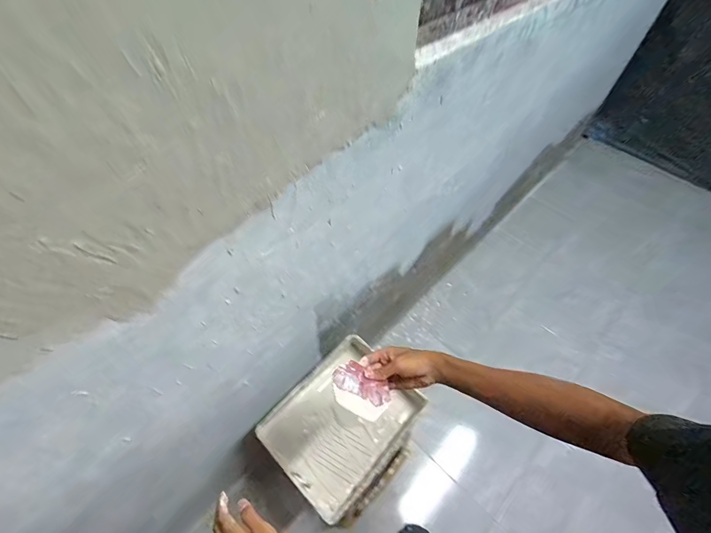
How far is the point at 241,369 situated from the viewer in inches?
28.89

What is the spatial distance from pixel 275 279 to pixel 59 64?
0.413m

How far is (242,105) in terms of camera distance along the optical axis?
0.370 meters

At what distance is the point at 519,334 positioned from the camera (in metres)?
1.525

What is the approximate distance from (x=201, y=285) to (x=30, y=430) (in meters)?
0.259

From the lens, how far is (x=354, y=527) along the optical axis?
3.744 ft

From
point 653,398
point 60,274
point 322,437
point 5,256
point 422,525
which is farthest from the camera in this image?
point 653,398

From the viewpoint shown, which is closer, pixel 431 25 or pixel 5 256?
pixel 5 256

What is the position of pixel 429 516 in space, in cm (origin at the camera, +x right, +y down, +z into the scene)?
(25.2, 85.4, 119.3)

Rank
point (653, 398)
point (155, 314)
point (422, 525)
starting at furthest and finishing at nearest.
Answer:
point (653, 398)
point (422, 525)
point (155, 314)

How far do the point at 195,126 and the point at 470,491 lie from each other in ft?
4.442

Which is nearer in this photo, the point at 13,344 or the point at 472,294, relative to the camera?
the point at 13,344

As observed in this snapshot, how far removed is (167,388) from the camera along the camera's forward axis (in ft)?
1.891

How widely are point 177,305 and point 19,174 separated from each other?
0.832ft

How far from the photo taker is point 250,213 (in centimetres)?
47.4

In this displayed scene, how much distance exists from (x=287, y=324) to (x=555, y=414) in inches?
20.25

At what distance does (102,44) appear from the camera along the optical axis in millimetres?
255

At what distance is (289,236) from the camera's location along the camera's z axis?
56.7 centimetres

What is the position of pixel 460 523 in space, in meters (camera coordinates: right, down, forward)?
(0.351, 0.861, 1.170)

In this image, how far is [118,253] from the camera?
36.8cm

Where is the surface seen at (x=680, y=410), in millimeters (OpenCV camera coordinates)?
(1431, 637, 1542)

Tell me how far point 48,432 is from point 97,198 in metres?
0.346
